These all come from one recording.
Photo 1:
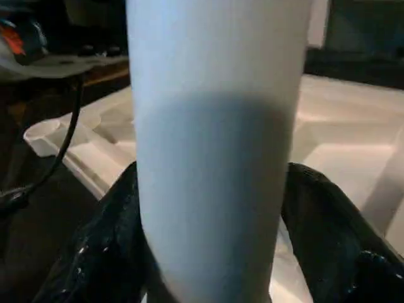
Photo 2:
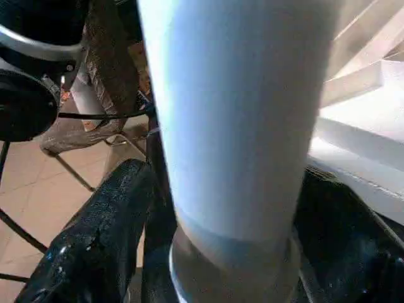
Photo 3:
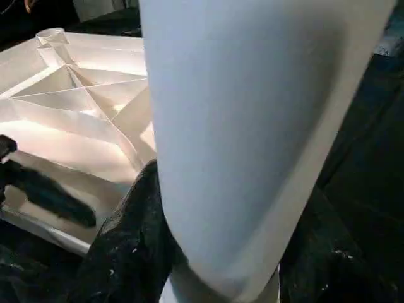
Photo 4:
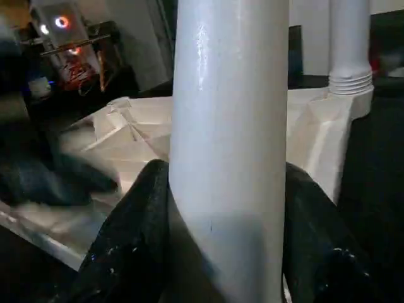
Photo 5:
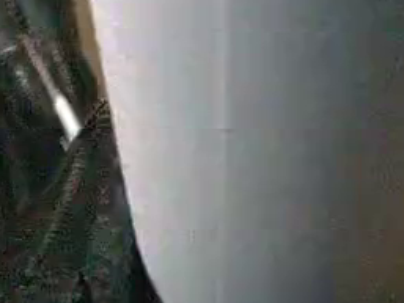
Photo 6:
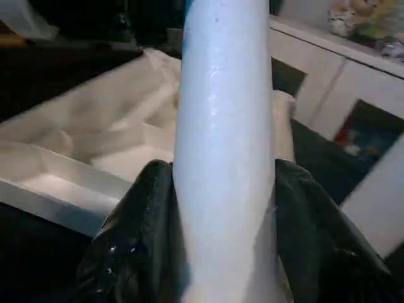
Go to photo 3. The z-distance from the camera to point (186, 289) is 8.2cm.
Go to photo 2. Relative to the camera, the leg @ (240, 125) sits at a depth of 4.8cm.
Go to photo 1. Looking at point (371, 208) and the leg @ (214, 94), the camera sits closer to the leg @ (214, 94).
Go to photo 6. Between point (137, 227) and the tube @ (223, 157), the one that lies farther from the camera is the tube @ (223, 157).
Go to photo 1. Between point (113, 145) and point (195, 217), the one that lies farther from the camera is point (113, 145).
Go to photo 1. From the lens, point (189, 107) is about 5.2cm away.
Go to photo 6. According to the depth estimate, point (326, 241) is 6.2cm from the camera.
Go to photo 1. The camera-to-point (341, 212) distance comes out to 6.7cm.
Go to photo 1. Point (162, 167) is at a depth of 5.9cm.
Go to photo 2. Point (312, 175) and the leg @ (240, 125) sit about 4.3cm from each other.
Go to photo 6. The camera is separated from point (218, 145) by 8.6cm.
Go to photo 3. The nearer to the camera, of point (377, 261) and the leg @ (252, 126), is the leg @ (252, 126).
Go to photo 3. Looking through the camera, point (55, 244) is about 19.4cm away.
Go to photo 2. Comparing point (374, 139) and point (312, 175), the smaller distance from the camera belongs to point (312, 175).
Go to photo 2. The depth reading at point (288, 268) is 7.8cm.
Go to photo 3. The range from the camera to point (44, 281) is 17.3cm.
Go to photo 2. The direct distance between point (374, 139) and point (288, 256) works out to 20.6cm.
